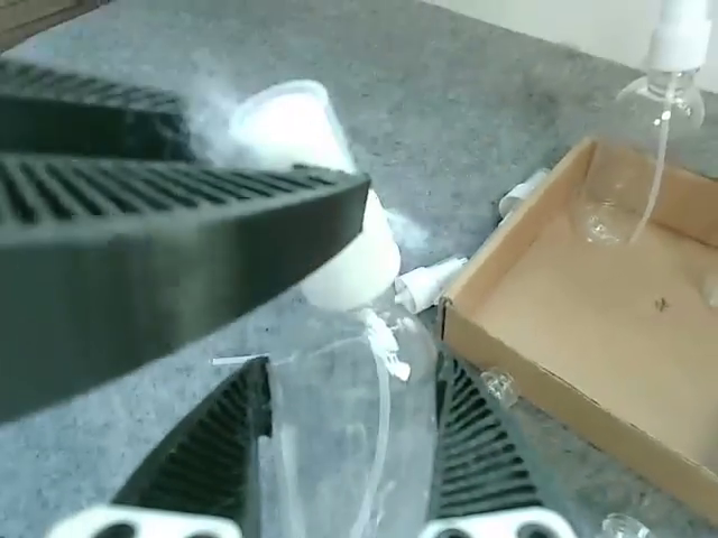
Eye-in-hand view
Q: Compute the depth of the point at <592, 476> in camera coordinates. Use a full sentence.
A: In this image, the depth of the point at <592, 476> is roughly 22.8 cm.
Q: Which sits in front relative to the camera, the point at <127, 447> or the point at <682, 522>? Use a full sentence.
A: Comparing the point at <127, 447> and the point at <682, 522>, the smaller distance from the camera belongs to the point at <682, 522>.
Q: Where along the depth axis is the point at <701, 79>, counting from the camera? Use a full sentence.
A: Seen from the camera, the point at <701, 79> lies at a depth of 38.5 cm.
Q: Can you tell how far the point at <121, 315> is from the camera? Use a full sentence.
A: Measured from the camera, the point at <121, 315> is 6.1 cm away.
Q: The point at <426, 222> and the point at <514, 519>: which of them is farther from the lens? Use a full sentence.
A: Checking the point at <426, 222> against the point at <514, 519>, the farther from the camera turns out to be the point at <426, 222>.
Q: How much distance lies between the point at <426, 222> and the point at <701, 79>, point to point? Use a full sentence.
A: The segment joining the point at <426, 222> and the point at <701, 79> has a length of 24.8 cm.
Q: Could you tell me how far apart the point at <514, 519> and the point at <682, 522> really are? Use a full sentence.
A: In the real scene, the point at <514, 519> and the point at <682, 522> are separated by 18.8 cm, point to point.
